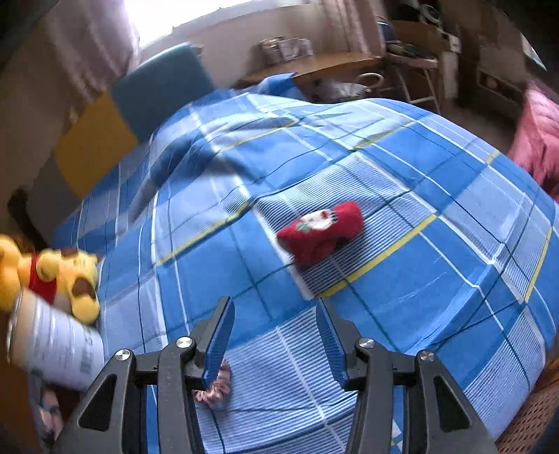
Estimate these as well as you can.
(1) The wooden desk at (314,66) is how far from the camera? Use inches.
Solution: Roughly 24.6in.
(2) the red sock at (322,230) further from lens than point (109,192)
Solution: No.
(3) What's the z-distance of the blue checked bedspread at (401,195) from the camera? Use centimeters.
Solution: Roughly 21.9cm.
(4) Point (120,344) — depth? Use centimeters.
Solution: Roughly 22.4cm.
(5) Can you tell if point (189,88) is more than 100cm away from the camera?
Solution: No.
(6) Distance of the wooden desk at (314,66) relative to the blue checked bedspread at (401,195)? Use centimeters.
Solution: Roughly 76.2cm.
